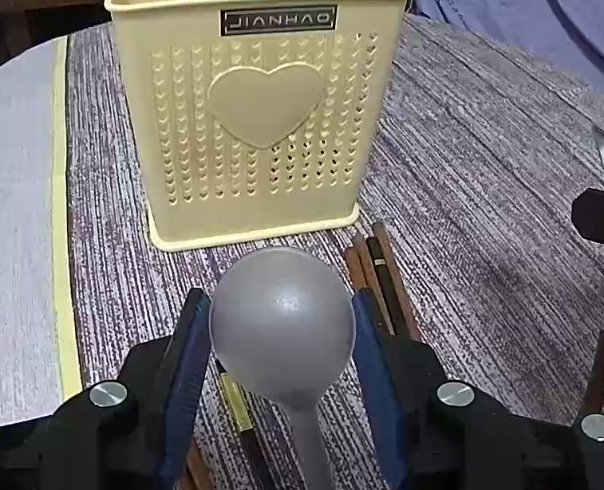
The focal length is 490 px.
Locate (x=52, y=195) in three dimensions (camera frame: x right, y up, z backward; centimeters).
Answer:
(-17.5, 3.1, -31.2)

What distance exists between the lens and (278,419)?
0.226 meters

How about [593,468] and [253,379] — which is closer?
[593,468]

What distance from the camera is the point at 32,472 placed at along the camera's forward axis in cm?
6.8

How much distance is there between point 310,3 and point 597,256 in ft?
0.872

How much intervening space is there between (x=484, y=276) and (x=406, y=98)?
8.32 inches

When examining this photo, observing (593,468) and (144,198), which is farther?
(144,198)

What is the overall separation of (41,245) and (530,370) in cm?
30.2

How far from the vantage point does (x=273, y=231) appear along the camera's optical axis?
0.305m

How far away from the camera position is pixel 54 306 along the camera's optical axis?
0.832ft

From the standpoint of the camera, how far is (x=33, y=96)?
0.390m

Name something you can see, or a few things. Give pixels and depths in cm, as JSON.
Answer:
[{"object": "desk", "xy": [479, 155], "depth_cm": 38.3}, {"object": "holder", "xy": [250, 95], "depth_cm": 22.5}]

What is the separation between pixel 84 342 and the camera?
242 millimetres

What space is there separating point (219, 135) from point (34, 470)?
7.76 inches

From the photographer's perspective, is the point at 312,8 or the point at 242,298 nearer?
the point at 242,298

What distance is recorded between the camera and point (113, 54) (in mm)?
441

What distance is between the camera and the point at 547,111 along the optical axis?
1.460ft

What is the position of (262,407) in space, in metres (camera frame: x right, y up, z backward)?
(-0.018, -0.079, -0.229)
